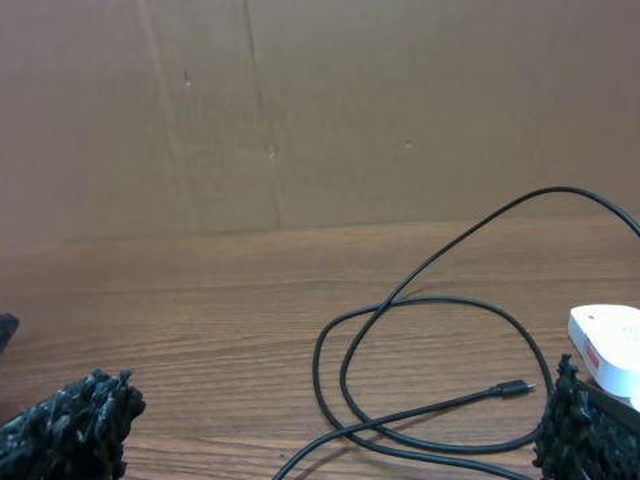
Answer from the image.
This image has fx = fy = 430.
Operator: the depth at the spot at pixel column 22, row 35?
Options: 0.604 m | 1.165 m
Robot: 0.604 m
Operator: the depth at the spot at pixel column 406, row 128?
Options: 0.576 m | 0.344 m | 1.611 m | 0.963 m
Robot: 0.576 m
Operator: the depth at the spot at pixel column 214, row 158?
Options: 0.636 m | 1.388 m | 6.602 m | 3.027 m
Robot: 0.636 m
